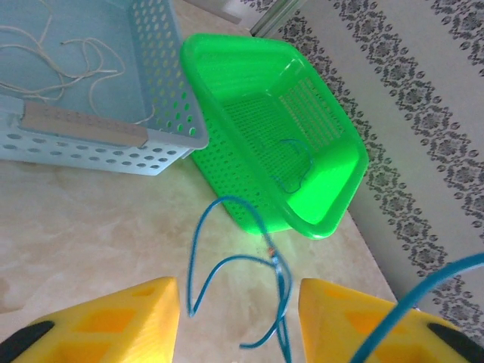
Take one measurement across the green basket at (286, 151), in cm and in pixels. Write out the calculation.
Physical size ≈ 26.1 cm
Opposite edges: (195, 35), (335, 227)
Size in the image = √((335 - 195)² + (227 - 35)²) = 238 px
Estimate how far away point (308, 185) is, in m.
0.525
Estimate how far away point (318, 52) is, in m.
0.701
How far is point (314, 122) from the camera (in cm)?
59.2
